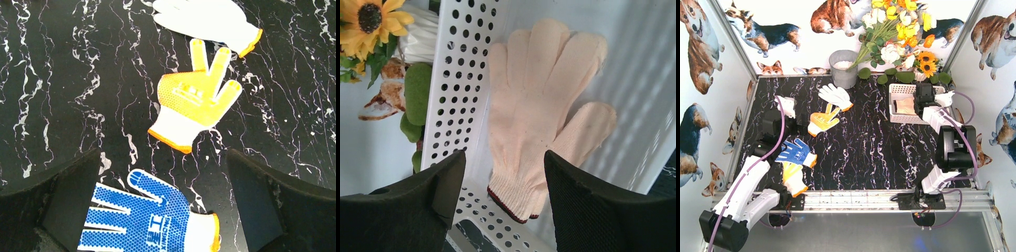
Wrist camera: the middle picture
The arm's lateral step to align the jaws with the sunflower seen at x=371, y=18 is 6.4 inches left.
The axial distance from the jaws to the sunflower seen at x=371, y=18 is 6.9 inches.
